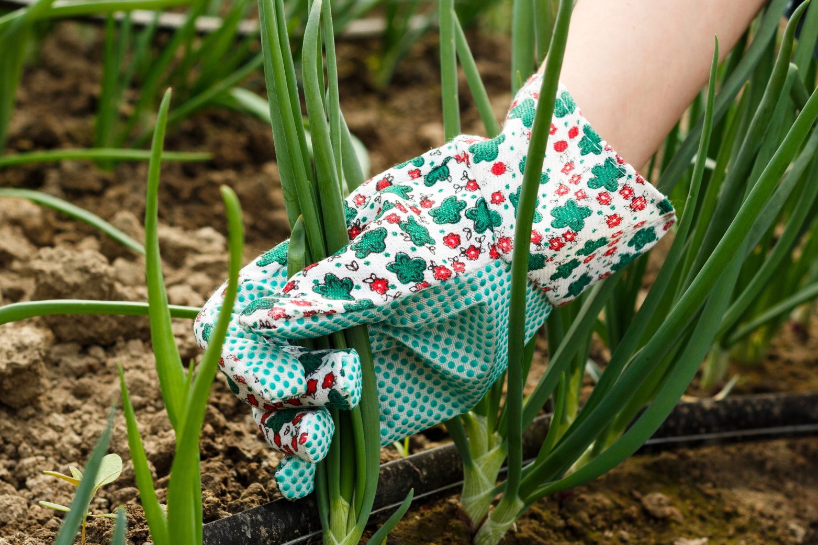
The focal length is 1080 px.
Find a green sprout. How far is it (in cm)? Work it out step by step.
Position in the image: (102, 480)
Opposite edges: (64, 511), (118, 455)
Size in the image = sqrt((118 - 64)^2 + (511 - 455)^2) = 78 px
Actual size ≈ 3.0 cm
Distance from the camera = focal length * actual size / size in the image = 1080 * 3.0 / 78 = 41.5 cm
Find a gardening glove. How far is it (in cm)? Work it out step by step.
Position in the image: (433, 282)
Opposite edges: (247, 402), (622, 161)
Size in the image = sqrt((622 - 247)^2 + (402 - 161)^2) = 446 px
Actual size ≈ 17.1 cm
Distance from the camera = focal length * actual size / size in the image = 1080 * 17.1 / 446 = 41.4 cm
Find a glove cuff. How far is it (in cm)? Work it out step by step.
Position in the image: (572, 197)
Opposite edges: (510, 106), (620, 268)
Size in the image = sqrt((620 - 510)^2 + (268 - 106)^2) = 196 px
Actual size ≈ 7.7 cm
Distance from the camera = focal length * actual size / size in the image = 1080 * 7.7 / 196 = 42.4 cm
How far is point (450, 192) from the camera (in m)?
0.421
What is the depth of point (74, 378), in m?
0.556
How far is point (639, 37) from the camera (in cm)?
44.0
